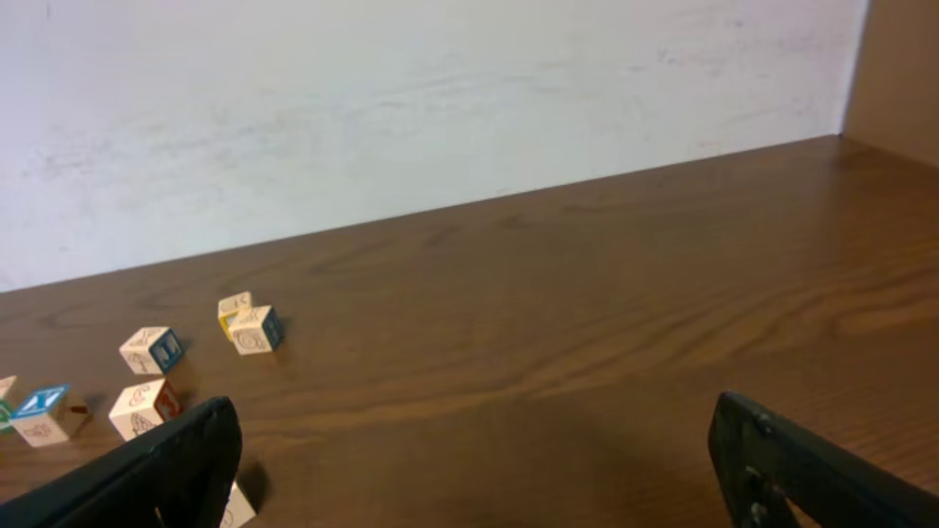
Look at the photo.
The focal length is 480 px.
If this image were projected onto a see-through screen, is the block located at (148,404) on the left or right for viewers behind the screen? right
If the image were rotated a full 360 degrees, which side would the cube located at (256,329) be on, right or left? left
